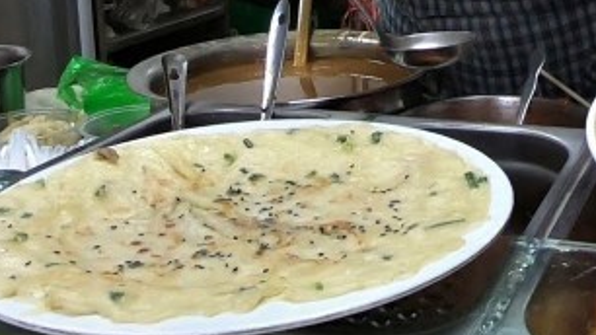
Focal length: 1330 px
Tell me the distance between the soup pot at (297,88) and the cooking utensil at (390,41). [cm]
10.4 cm
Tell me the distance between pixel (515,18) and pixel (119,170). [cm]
52.0 cm
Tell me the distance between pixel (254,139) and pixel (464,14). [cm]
41.9 cm
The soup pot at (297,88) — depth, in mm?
1264 mm
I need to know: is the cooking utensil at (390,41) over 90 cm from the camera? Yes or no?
yes
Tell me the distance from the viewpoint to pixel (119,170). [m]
0.932 m
